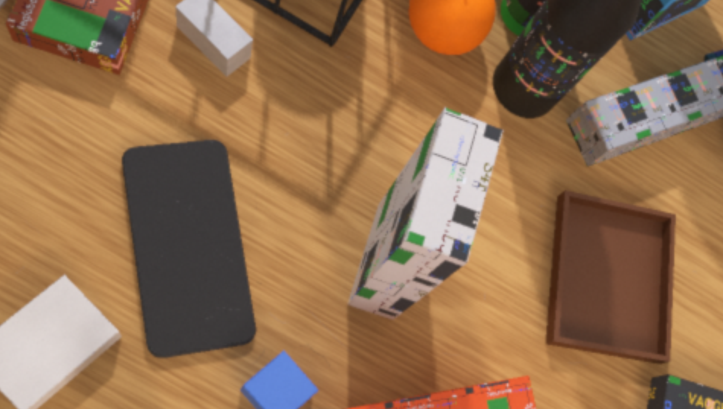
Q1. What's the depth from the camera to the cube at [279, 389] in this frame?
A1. 55.1 cm

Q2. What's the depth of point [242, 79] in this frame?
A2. 65.6 cm

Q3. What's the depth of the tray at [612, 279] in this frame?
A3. 66.1 cm

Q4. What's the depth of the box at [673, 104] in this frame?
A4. 68.1 cm

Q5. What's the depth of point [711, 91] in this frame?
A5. 69.3 cm

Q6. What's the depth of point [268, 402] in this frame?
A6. 54.7 cm

